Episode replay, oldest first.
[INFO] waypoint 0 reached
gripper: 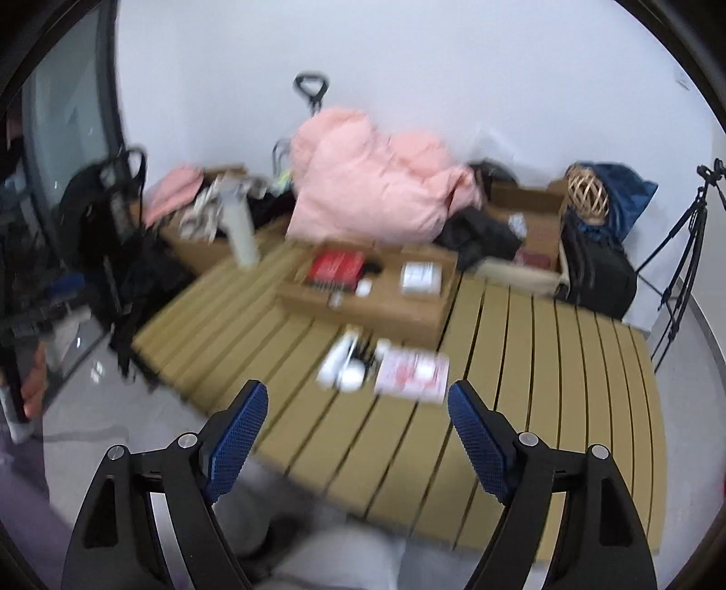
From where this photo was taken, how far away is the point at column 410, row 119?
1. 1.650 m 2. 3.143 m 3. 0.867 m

3.

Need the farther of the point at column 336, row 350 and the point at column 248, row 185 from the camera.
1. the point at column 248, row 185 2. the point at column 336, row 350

1.

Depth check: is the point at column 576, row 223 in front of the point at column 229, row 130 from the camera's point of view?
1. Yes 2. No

1.

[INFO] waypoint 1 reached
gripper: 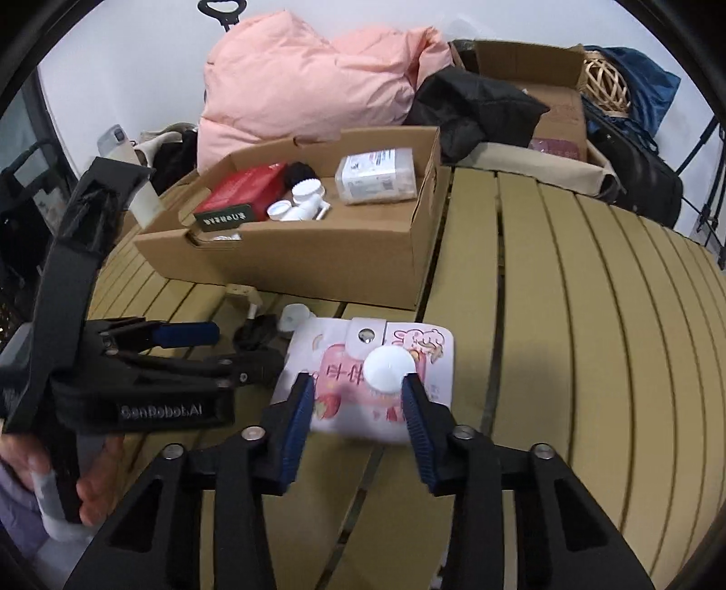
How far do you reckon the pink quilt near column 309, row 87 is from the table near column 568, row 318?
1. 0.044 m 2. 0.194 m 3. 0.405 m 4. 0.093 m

3.

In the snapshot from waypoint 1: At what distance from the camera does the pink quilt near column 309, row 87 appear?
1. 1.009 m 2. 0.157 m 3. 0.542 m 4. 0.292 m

4.

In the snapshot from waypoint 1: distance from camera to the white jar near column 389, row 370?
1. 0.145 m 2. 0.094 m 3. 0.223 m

1.

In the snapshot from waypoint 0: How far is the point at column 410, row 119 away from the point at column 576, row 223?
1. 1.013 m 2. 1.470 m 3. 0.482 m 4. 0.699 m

4.

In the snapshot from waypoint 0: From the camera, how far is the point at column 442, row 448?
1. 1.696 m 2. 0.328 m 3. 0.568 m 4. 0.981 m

2.

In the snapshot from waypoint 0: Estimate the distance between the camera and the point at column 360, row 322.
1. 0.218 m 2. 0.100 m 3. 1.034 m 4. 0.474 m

4.

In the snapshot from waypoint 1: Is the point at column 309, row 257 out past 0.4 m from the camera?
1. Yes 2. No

2.

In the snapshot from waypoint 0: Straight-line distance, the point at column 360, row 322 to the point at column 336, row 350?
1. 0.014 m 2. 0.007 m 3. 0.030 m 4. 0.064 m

4.

